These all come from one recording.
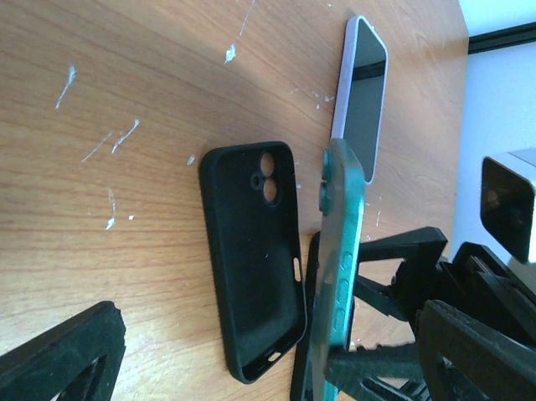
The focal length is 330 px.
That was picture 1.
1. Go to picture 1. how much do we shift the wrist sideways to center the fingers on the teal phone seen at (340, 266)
2.6 centimetres to the right
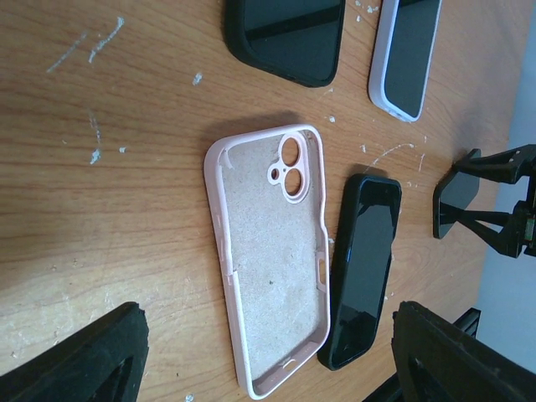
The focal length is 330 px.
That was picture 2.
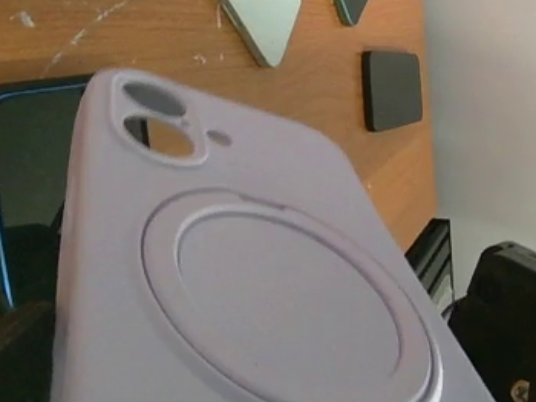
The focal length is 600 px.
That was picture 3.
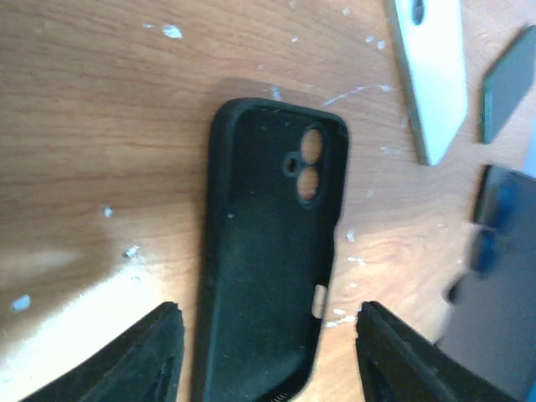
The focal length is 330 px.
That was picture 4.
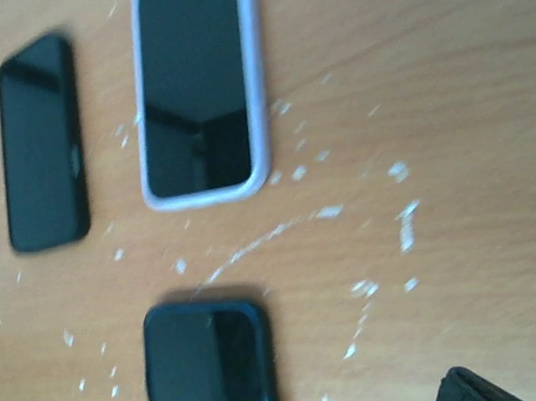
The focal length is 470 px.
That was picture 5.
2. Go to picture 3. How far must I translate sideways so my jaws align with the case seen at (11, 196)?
9.9 centimetres to the left
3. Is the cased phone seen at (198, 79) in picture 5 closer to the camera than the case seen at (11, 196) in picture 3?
no
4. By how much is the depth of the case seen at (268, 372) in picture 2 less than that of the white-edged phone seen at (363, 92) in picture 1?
10.8 centimetres
